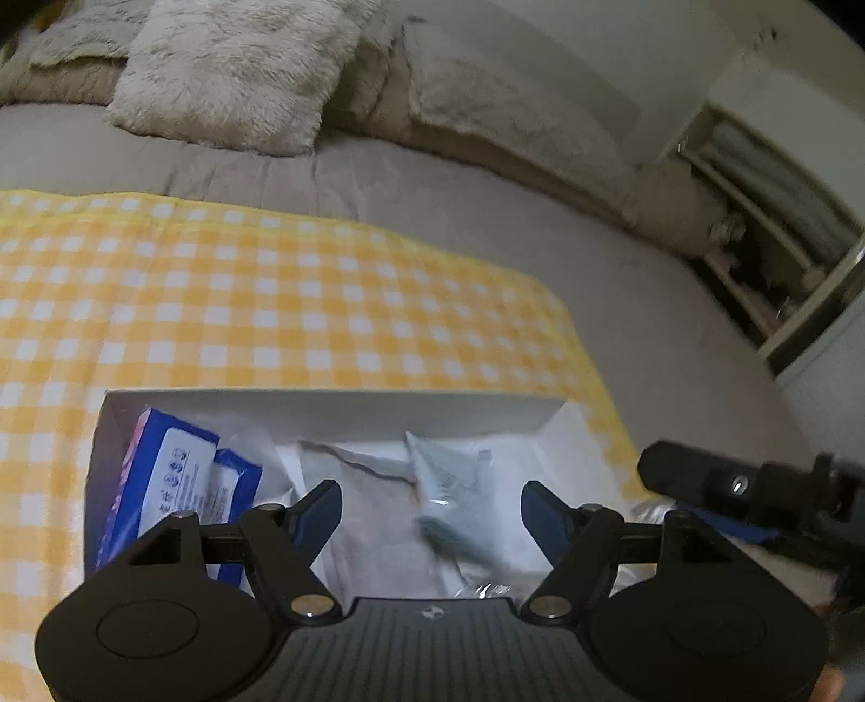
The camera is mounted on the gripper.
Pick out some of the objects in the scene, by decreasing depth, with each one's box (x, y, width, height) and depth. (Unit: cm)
- white fluffy pillow: [404, 22, 232, 190], 61.3 cm
- white box: [84, 389, 542, 187], 32.3 cm
- clear plastic bag: [406, 433, 90, 133], 26.2 cm
- folded gray cloth: [301, 442, 145, 166], 19.8 cm
- blue and white packet: [96, 408, 166, 178], 14.4 cm

